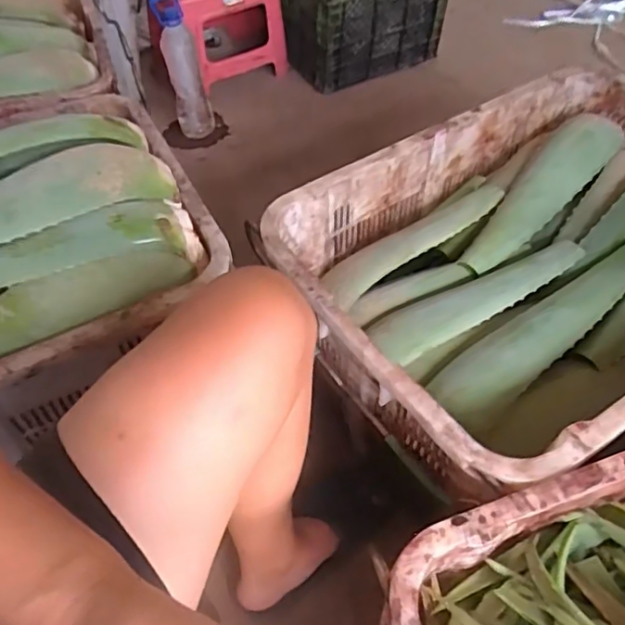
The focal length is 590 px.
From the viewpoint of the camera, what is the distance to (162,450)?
0.424 metres

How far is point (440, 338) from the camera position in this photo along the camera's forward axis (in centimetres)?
78.5

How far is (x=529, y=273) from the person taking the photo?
84.6cm

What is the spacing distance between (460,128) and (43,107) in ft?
2.172

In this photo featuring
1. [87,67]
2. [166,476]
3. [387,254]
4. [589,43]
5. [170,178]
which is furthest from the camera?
[589,43]

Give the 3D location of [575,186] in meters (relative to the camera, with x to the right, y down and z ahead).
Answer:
(0.403, -0.193, 0.920)

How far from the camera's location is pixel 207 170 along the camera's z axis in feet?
4.727

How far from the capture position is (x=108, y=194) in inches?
27.77

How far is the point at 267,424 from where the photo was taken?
475 millimetres

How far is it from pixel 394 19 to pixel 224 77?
0.482 m

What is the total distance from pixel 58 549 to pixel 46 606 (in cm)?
2.5

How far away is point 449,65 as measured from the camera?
1801 millimetres

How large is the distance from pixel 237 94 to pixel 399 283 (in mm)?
992

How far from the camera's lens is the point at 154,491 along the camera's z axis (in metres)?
0.420

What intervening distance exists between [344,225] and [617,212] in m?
0.392

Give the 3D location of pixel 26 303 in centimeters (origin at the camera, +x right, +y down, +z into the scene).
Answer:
(-32.2, -1.0, 65.5)

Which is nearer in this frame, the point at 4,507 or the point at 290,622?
the point at 4,507

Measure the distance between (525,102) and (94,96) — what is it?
70.5cm

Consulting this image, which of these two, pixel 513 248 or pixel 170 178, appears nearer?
pixel 170 178

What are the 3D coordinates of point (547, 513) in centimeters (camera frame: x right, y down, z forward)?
(21.2, 18.1, 53.9)

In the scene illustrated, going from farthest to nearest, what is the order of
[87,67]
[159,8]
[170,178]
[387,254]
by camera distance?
[159,8] > [87,67] > [387,254] > [170,178]

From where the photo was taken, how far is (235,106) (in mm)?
1611

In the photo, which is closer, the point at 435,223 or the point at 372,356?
the point at 372,356
